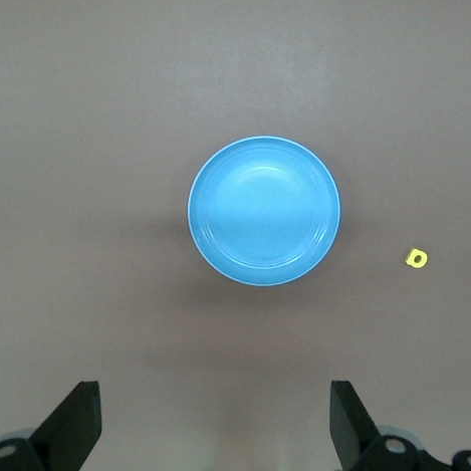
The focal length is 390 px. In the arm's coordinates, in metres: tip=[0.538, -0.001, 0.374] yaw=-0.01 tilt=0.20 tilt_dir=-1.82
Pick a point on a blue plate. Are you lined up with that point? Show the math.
Blue plate: pixel (263, 198)
Spot straight below the gripper: (246, 211)
Gap right in the image ≈ 0.023 m
Gap up in the image ≈ 0.016 m
Image right, in the arm's axes = (cos(yaw), sin(yaw)) = (cos(-0.01), sin(-0.01)) = (1.000, -0.010)
Image up, in the arm's axes = (-sin(yaw), cos(yaw)) = (0.010, 1.000)
Move = gap right * image right + gap up * image up = 0.023 * (1.000, -0.010) + 0.016 * (0.010, 1.000) = (0.023, 0.016) m
Target = tip + move = (0.538, -0.001) + (0.023, 0.016) = (0.561, 0.015) m
Distance to move = sqrt(0.023^2 + 0.016^2) = 0.028 m
Lined up (within 0.02 m)? 0.028 >= 0.02, so no
